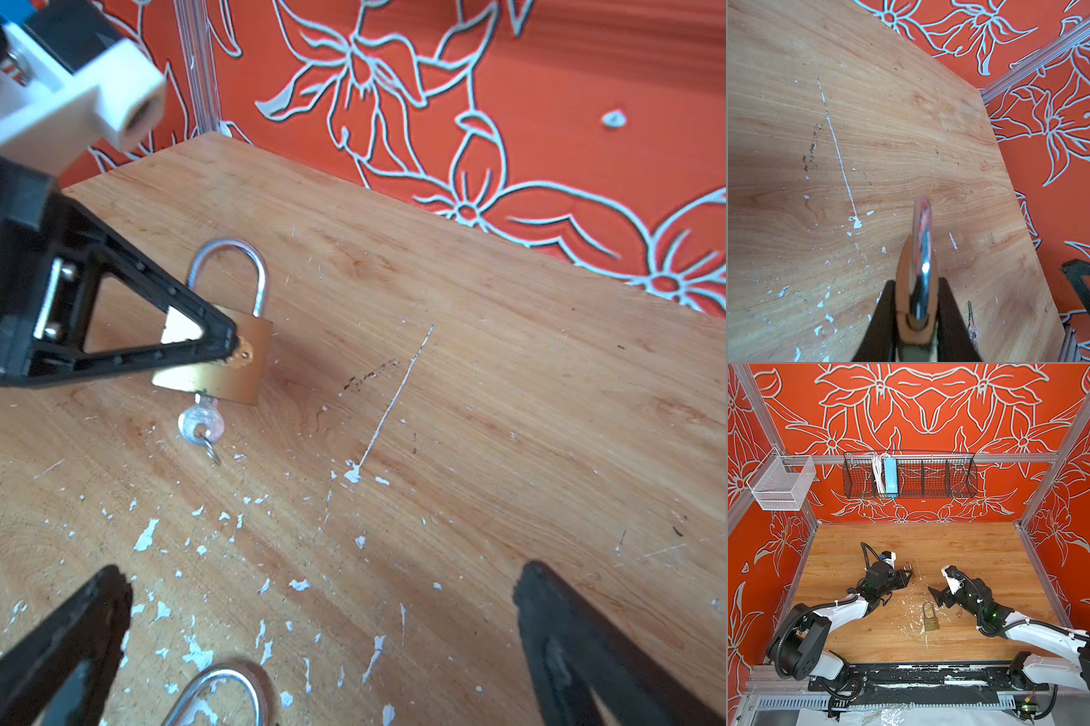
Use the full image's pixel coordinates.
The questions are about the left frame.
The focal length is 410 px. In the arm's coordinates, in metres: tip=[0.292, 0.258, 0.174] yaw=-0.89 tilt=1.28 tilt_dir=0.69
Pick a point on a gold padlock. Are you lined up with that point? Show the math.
Gold padlock: pixel (240, 371)
Going straight down, the gripper lands at: (321, 704)
Error right in the picture ≈ -0.037 m
Error up in the picture ≈ 0.097 m
Picture right, in the arm's axes = (cos(yaw), sin(yaw)) = (cos(-0.89), sin(-0.89)) = (0.629, -0.777)
Picture up, in the arm's axes = (-sin(yaw), cos(yaw)) = (0.777, 0.629)
Move = error right × picture right + error up × picture up = -0.037 × (0.629, -0.777) + 0.097 × (0.777, 0.629) = (0.052, 0.090) m
Target = tip + move = (0.292, 0.258) + (0.052, 0.090) = (0.344, 0.348) m
Length of the move = √(0.052² + 0.090²) = 0.104 m
Lined up (within 0.02 m)? 0.104 ≥ 0.02, so no
